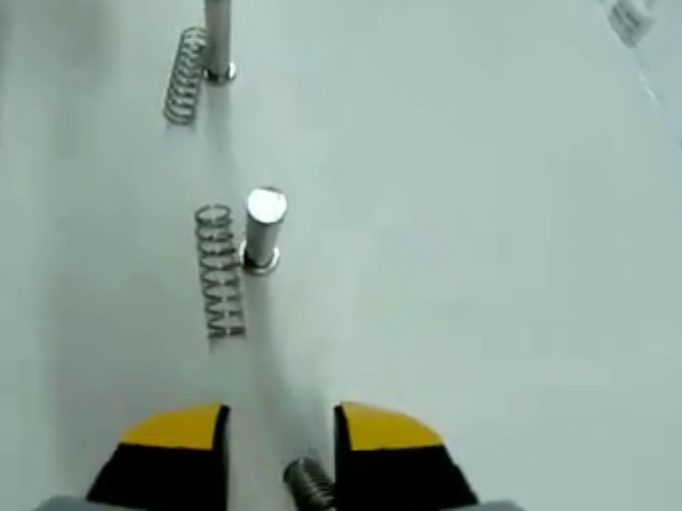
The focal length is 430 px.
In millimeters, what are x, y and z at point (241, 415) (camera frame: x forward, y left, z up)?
(157, 37, -64)

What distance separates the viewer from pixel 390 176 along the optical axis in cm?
20.0

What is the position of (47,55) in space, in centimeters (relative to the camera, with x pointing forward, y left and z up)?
(17.4, 16.0, 10.8)

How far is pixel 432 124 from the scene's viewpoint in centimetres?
21.5

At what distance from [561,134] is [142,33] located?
0.854 ft

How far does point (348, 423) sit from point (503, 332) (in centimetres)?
12.2

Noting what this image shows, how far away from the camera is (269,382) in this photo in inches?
6.40

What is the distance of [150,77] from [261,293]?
122mm

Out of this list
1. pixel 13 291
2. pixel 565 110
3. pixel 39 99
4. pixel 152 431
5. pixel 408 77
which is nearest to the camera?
pixel 152 431

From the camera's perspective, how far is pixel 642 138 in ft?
0.877

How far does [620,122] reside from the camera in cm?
26.4

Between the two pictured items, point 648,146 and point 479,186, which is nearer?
point 479,186

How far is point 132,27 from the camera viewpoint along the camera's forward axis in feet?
0.624

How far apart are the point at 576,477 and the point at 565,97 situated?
0.237 metres

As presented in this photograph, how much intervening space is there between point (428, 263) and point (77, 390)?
6.34 inches

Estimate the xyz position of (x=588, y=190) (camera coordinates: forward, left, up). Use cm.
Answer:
(23.2, -15.6, 3.5)

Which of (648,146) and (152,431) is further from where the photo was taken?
(648,146)

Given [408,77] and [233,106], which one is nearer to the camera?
[233,106]

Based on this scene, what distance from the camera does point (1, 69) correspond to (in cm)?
16.5

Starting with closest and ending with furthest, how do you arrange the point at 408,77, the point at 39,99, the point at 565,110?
the point at 39,99
the point at 408,77
the point at 565,110

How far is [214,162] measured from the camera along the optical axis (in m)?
0.181

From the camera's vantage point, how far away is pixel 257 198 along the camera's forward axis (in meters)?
0.121

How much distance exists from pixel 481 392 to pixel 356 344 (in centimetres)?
6.5
